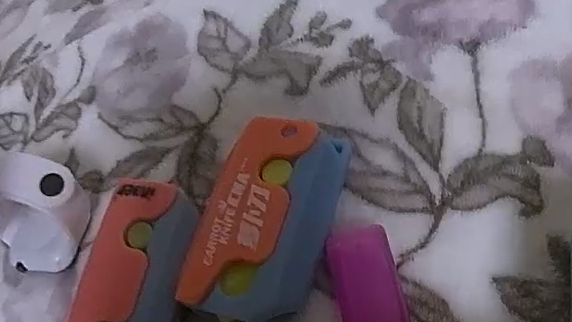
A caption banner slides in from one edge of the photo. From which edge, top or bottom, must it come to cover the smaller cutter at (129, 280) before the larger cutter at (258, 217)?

bottom

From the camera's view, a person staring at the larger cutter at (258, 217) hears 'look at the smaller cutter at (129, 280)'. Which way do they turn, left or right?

left

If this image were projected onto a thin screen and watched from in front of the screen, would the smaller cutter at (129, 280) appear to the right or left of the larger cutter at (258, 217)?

left

